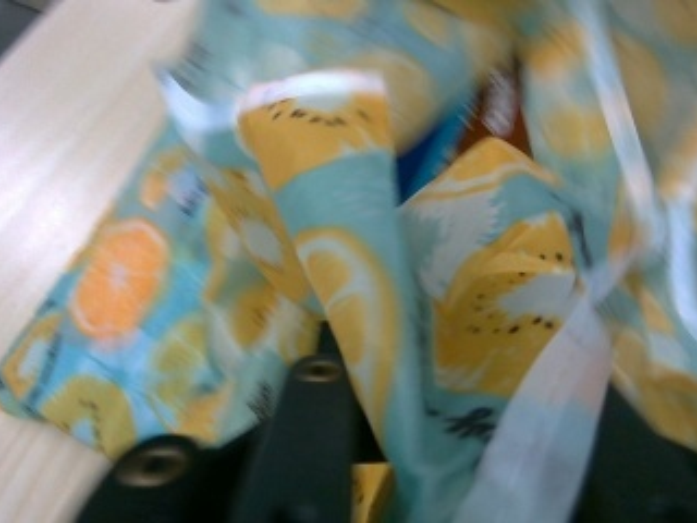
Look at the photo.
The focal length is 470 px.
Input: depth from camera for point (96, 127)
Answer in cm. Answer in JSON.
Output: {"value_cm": 32.2}
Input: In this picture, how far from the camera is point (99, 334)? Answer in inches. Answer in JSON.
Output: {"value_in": 7.9}
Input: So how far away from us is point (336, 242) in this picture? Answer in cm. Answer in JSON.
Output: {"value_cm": 8.6}
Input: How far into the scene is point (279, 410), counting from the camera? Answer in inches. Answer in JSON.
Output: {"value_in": 2.7}
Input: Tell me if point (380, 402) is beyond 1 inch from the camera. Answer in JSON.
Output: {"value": true}
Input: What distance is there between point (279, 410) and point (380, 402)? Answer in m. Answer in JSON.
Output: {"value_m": 0.016}
